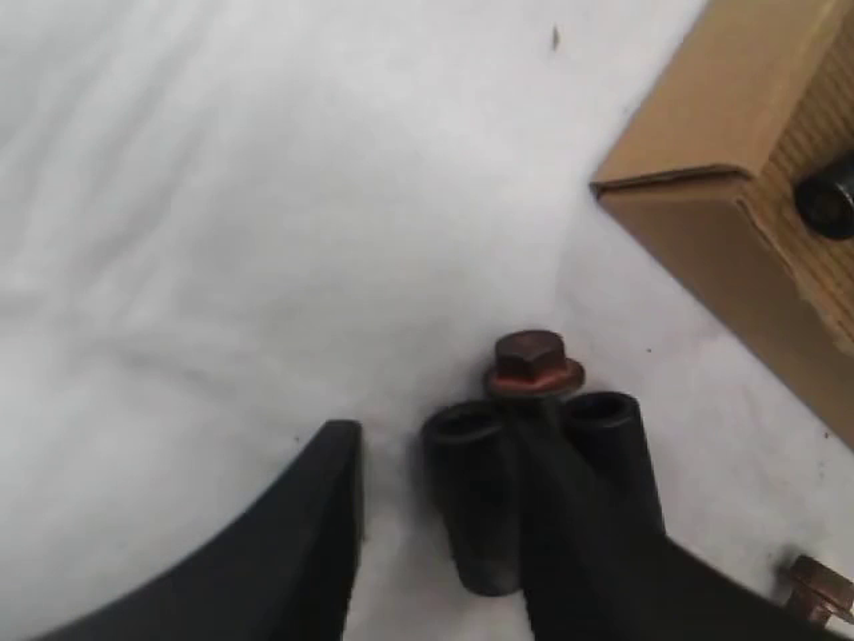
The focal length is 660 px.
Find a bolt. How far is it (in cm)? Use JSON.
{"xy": [531, 367], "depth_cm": 13.0}
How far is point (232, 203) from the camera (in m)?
0.12
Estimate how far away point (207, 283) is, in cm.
12.0
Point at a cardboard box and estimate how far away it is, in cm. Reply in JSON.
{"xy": [749, 112], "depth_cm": 11.7}
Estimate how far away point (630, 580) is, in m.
0.07
